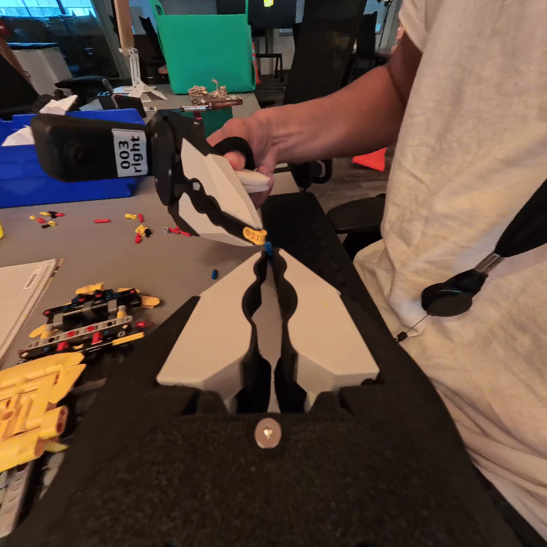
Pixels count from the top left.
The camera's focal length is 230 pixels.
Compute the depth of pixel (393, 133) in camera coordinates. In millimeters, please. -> Around 321 millimeters.
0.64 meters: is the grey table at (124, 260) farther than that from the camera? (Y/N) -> N.
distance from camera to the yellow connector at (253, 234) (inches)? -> Around 5.9 inches.
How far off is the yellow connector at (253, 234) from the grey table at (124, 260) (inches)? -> Around 10.2 inches.
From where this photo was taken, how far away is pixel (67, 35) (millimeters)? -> Around 4181 millimeters.
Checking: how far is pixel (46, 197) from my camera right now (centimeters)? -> Around 41.6 centimeters.
